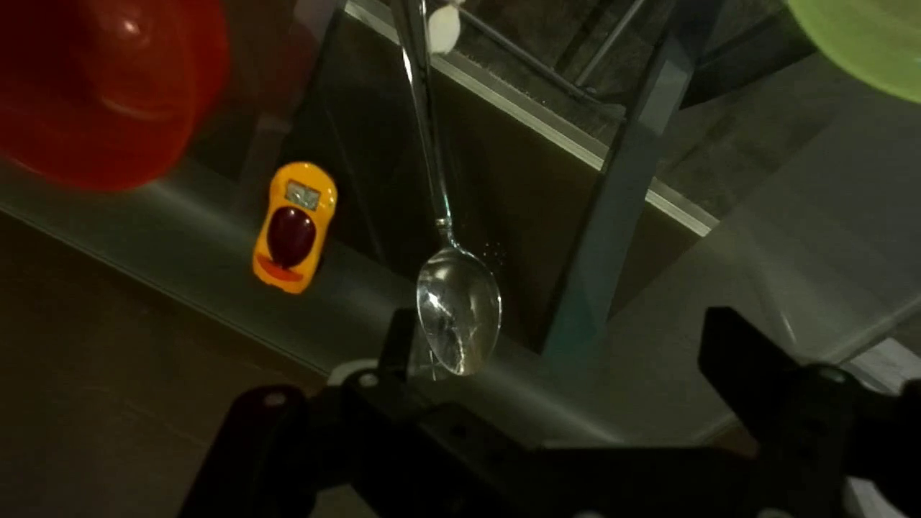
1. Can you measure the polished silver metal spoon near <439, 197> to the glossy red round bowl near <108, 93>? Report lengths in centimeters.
Close to 15.6 centimeters.
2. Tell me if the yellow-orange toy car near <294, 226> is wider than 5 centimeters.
No
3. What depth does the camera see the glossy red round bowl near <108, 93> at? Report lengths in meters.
I'd say 0.237 meters.
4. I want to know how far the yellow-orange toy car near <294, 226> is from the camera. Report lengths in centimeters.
That's 24.8 centimeters.
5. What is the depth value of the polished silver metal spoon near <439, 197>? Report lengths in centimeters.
It's about 24.9 centimeters away.
